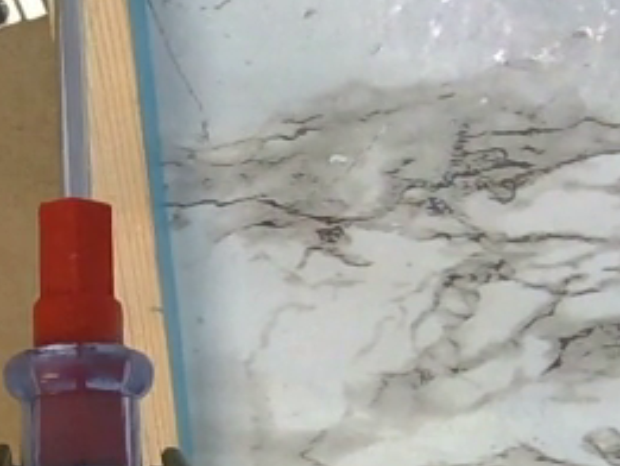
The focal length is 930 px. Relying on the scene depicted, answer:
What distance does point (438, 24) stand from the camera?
192 millimetres

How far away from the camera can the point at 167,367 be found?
214mm

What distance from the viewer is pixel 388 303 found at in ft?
0.733

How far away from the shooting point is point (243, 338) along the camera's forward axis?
227 mm

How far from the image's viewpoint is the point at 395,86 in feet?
0.649

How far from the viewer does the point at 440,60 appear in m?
0.195

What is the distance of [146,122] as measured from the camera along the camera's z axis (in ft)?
0.624

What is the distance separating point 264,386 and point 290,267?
0.117 feet

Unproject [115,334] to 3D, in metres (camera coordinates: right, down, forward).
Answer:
(-0.027, 0.014, 0.126)

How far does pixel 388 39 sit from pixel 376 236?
0.145 feet

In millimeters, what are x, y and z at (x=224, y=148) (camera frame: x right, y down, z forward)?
(-19, -18, 202)

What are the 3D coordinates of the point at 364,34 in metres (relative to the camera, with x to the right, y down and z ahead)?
(0.010, -0.038, 0.192)

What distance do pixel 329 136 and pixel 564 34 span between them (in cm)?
4.8

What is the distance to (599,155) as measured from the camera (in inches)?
8.16

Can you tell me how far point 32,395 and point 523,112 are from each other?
122 mm

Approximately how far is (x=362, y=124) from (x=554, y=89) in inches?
1.48

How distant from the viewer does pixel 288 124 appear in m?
0.201
